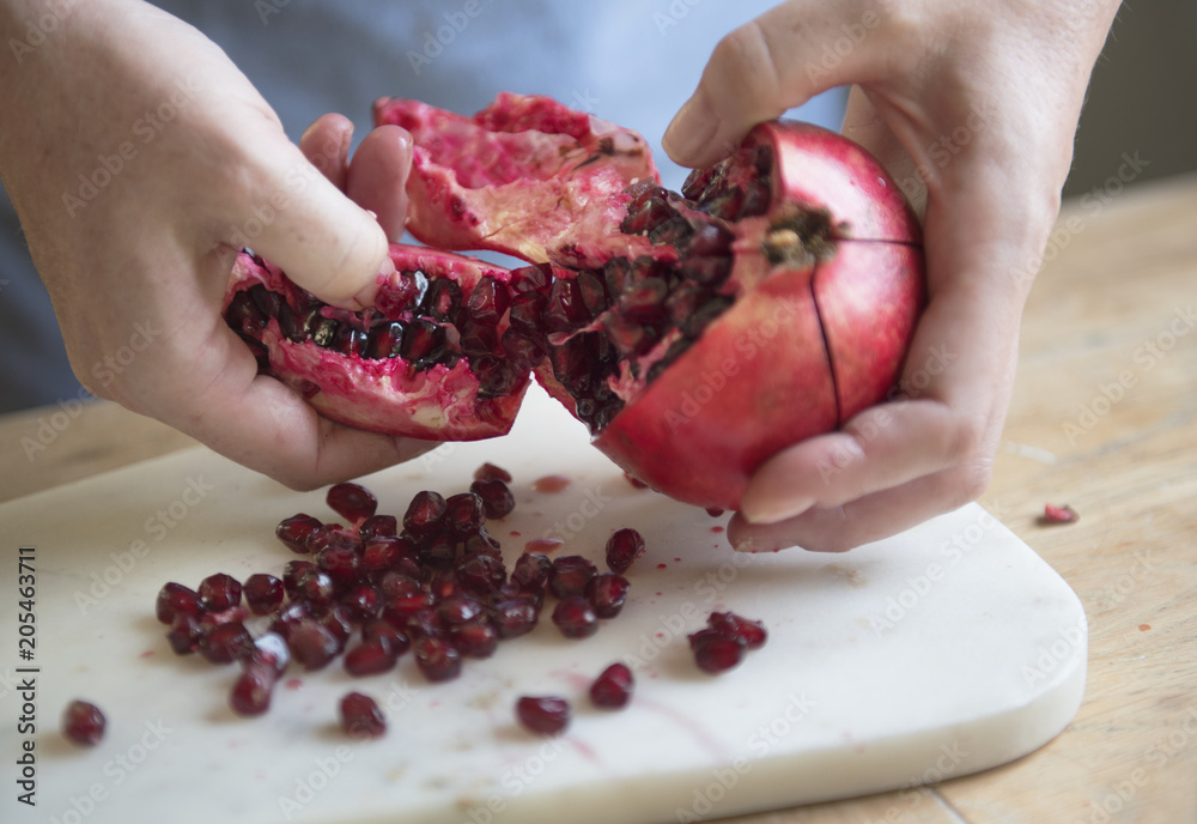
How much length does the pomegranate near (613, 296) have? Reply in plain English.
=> 0.163 metres or so.
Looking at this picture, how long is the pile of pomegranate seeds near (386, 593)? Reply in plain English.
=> Around 0.111 metres long.
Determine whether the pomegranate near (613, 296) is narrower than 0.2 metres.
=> Yes.
